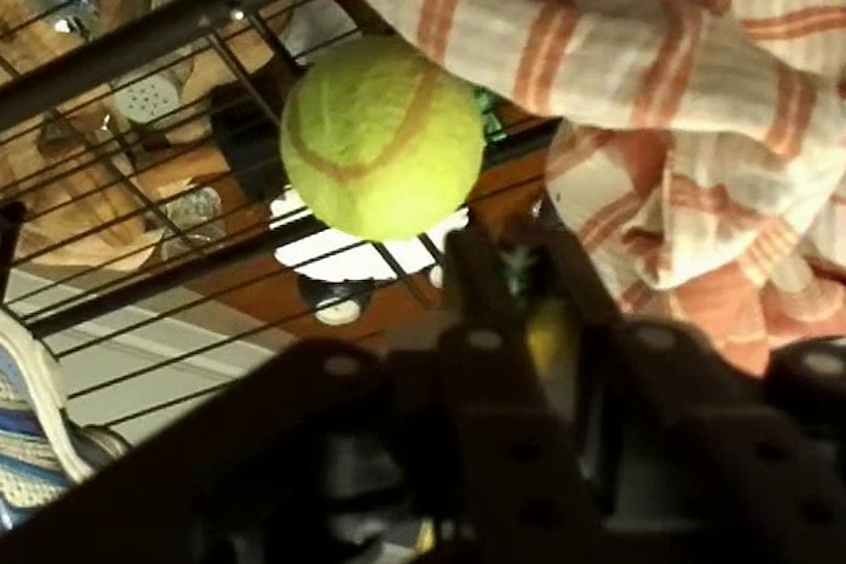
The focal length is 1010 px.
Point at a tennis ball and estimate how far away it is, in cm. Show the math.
Location: (379, 132)
Edge pixels: (295, 87), (463, 198)
Apparent size = √((463 − 295)² + (198 − 87)²) = 201 px
Actual size ≈ 6.0 cm
Distance = focal length × actual size ÷ apparent size = 1010 × 6.0 ÷ 201 = 30.1 cm
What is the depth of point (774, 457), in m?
0.097
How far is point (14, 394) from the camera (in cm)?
39.9
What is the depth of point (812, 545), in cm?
8.4
